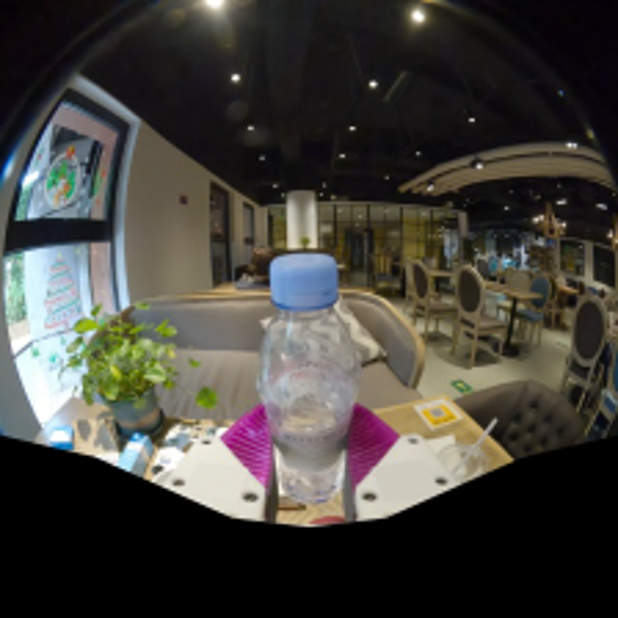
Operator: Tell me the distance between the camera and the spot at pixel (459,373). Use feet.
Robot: 6.3 feet
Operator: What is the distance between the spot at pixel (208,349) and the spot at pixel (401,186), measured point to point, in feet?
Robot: 18.9 feet
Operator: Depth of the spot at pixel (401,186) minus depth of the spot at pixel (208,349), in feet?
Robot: 12.3 feet
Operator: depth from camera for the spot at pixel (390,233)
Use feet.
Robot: 19.4 feet
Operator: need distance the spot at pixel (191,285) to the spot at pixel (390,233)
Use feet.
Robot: 16.7 feet
